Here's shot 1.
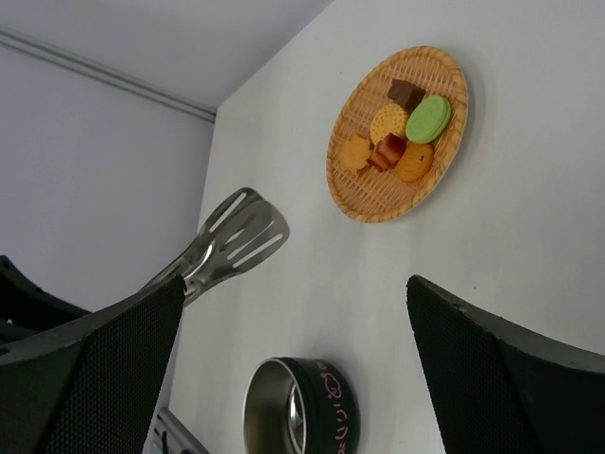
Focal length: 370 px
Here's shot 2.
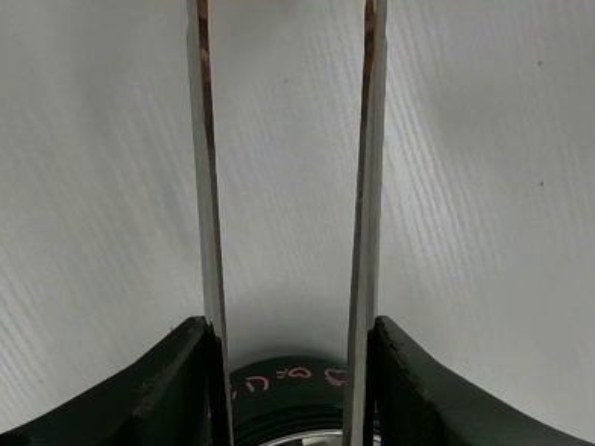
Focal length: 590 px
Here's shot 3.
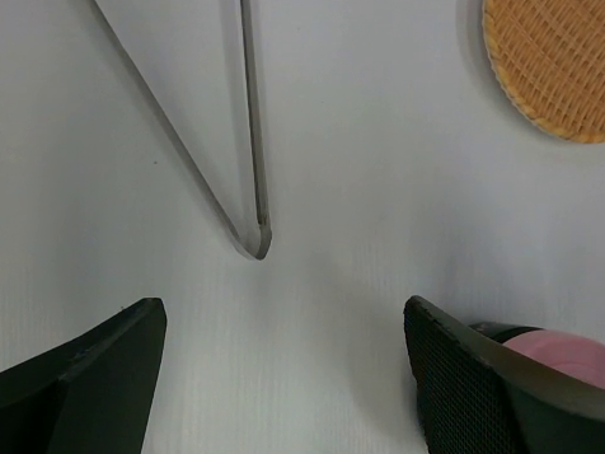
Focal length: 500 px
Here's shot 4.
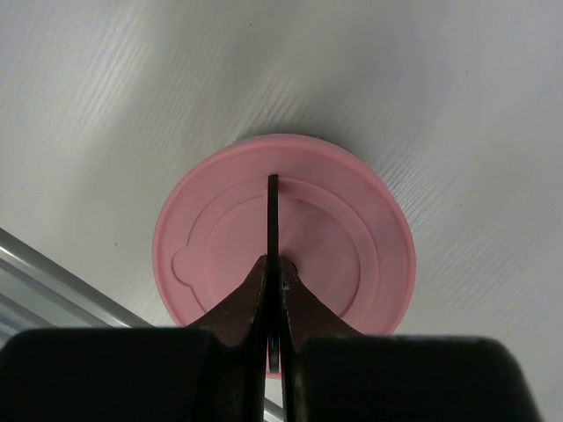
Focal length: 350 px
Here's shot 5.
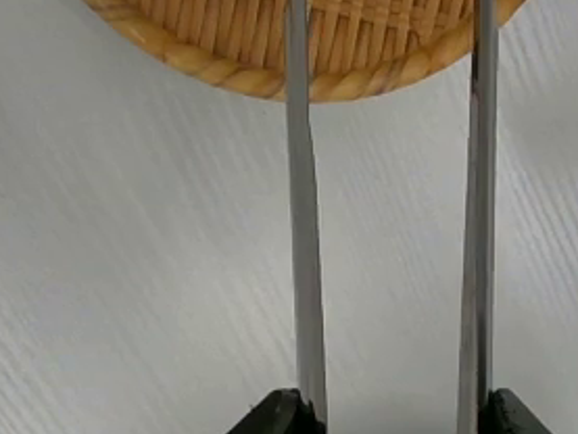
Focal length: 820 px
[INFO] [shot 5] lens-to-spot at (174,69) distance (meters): 0.277
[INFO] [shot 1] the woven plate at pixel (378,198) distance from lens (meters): 0.371
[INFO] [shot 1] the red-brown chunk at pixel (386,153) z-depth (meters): 0.355
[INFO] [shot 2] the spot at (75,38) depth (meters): 0.224
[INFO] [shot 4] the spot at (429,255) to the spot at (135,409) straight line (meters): 0.228
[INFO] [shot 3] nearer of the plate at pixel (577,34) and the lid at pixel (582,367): lid
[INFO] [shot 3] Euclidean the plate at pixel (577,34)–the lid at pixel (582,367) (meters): 0.271
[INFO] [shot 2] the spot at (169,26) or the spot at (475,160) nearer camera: spot at (169,26)
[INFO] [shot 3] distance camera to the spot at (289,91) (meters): 0.354
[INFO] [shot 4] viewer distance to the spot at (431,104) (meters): 0.199
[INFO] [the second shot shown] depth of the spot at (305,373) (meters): 0.252
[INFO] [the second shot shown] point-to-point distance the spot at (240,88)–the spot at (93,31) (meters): 0.059
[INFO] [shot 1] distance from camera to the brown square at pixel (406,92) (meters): 0.355
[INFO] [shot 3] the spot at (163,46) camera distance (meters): 0.331
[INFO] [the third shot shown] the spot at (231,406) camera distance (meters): 0.326
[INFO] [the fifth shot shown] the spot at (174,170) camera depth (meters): 0.285
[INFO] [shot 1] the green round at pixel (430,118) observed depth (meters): 0.323
